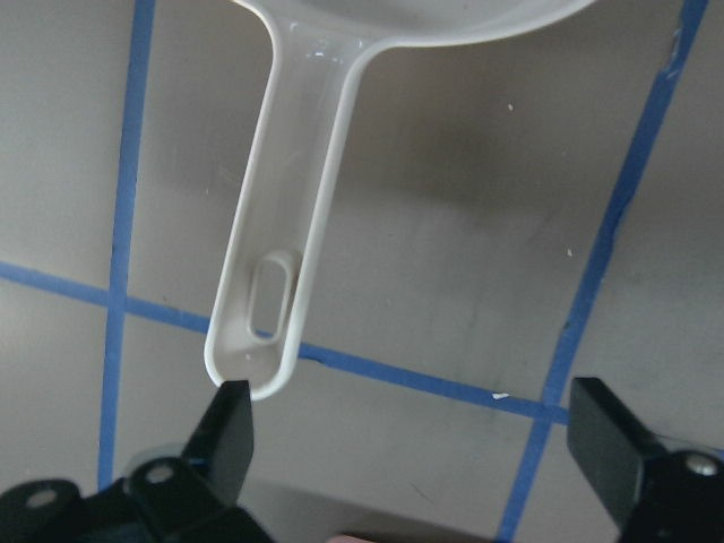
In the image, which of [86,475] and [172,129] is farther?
[86,475]

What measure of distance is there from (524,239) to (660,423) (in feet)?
0.41

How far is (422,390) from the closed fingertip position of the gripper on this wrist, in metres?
0.13

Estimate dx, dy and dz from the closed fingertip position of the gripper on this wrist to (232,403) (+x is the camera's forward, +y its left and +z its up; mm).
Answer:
(-32, 45, 6)

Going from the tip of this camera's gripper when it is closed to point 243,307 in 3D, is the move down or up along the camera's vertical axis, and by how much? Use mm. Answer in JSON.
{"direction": "up", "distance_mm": 25}

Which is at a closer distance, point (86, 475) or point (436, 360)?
point (436, 360)

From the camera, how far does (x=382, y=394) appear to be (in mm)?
288

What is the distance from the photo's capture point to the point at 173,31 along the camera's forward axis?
24.6 cm

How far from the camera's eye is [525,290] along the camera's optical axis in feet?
0.87

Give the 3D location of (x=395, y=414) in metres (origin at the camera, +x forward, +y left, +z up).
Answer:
(0.290, -0.013, -0.080)

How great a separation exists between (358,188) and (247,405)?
14.4 centimetres

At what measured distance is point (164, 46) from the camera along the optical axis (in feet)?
0.81

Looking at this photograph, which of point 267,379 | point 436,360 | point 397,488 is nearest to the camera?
point 267,379

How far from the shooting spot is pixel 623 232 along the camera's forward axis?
25.2 cm

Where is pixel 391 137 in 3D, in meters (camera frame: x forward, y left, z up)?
(0.250, -0.010, 0.062)

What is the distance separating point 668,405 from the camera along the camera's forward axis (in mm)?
275

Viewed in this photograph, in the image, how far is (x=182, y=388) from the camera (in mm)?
298

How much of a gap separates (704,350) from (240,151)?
25.1cm

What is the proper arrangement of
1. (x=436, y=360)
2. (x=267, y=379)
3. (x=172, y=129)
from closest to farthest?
(x=267, y=379)
(x=172, y=129)
(x=436, y=360)

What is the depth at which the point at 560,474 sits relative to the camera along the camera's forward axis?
0.955ft

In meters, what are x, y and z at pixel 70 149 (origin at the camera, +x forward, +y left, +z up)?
(0.266, 0.151, 0.060)

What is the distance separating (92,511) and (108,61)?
0.742ft

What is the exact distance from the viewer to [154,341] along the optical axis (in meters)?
0.29

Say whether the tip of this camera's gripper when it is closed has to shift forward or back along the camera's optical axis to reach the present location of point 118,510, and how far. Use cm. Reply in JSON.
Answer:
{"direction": "back", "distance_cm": 6.4}

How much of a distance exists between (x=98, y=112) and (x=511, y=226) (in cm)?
21.0
